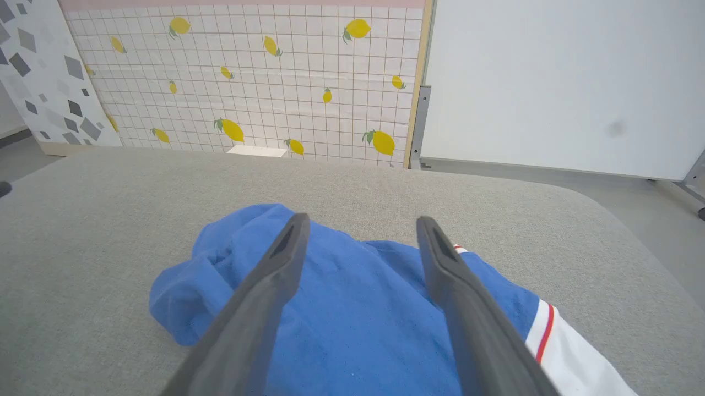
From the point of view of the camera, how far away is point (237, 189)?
0.386 metres

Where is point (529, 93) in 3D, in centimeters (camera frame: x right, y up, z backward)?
(57.4, 34.2, -86.5)

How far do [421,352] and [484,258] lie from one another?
14.5 centimetres

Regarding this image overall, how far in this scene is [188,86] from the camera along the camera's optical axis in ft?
2.841

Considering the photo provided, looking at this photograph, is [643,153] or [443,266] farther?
[643,153]

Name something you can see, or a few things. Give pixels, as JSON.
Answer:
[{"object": "blue cloth", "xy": [352, 308]}]

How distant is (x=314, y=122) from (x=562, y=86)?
0.795 metres

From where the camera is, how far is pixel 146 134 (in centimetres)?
100.1

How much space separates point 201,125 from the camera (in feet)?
3.078

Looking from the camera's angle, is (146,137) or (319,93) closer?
(319,93)

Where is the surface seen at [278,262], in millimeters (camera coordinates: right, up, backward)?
(-23, -20, -83)

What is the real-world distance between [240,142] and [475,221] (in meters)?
0.852

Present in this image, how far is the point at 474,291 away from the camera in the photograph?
0.074 metres

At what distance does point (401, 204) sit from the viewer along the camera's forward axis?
14.52 inches

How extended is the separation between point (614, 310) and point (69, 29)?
4.768ft

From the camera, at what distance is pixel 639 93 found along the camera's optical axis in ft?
2.649

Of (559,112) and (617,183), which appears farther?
(617,183)

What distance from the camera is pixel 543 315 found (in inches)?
8.96
